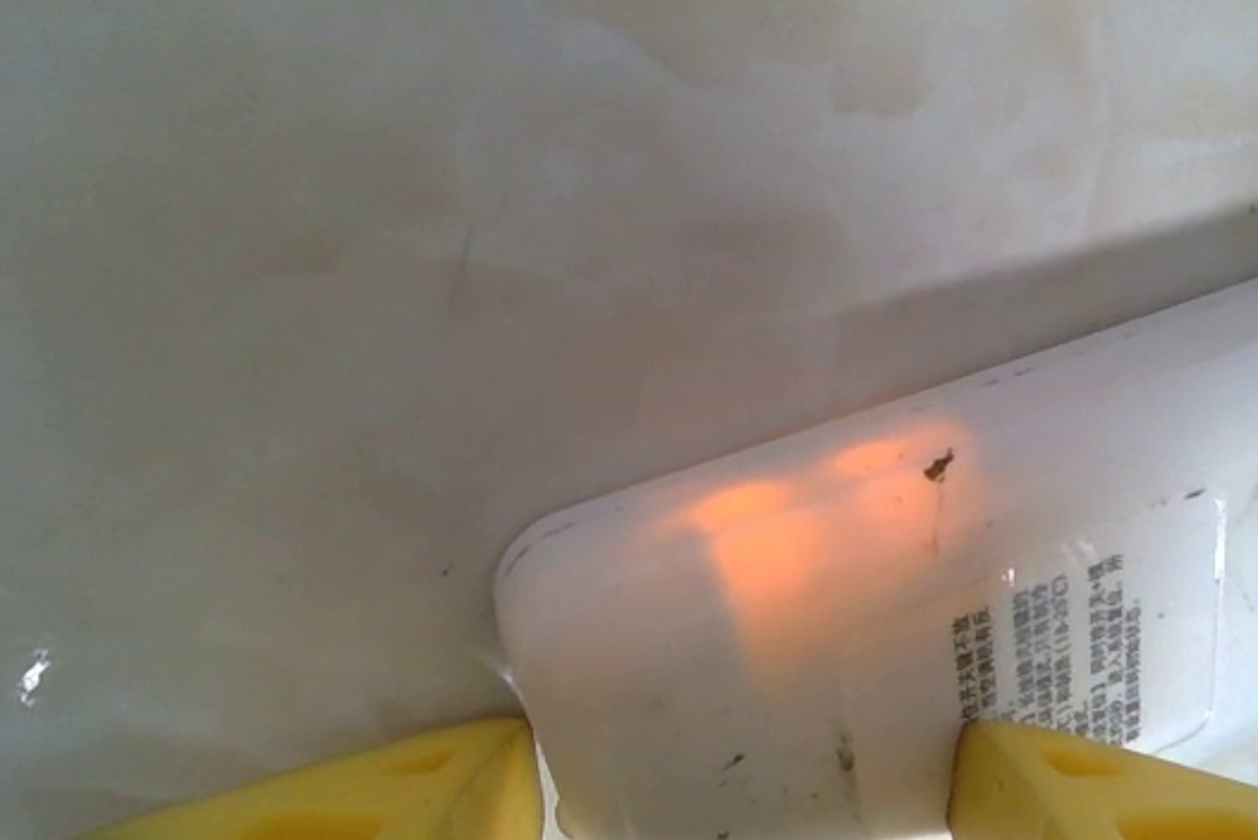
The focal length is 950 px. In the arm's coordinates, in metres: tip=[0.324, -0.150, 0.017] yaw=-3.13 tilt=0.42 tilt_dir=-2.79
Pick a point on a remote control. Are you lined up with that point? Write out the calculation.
Remote control: at (1020, 549)
Where the gripper would land: (748, 756)
Error right in the picture ≈ 0.021 m
Error up in the picture ≈ 0.025 m
Picture right, in the arm's axes = (cos(yaw), sin(yaw)) = (cos(-3.13), sin(-3.13)) = (-1.000, -0.012)
Picture up, in the arm's axes = (-sin(yaw), cos(yaw)) = (0.012, -1.000)
Move = error right · picture right + error up · picture up = 0.021 · (-1.000, -0.012) + 0.025 · (0.012, -1.000) = (-0.021, -0.025) m
Target = tip + move = (0.324, -0.150) + (-0.021, -0.025) = (0.303, -0.175) m
Length of the move = √((-0.021)² + (-0.025)²) = 0.033 m
Lined up (within 0.02 m)? 0.033 ≥ 0.02, so no
